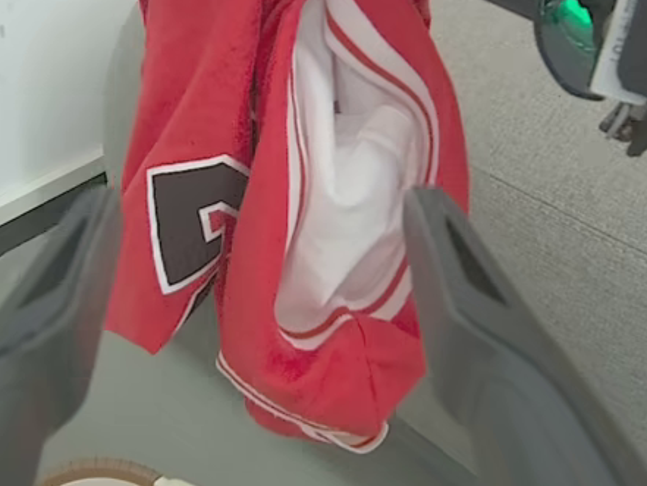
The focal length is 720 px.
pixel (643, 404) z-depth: 0.428 m
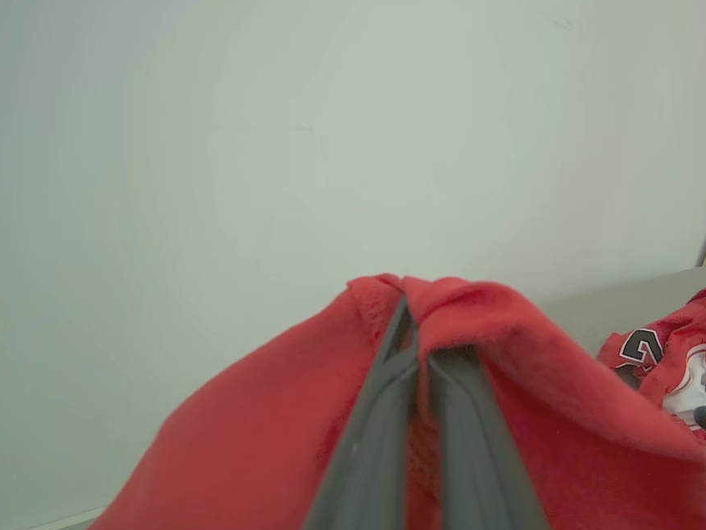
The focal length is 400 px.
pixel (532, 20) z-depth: 0.615 m
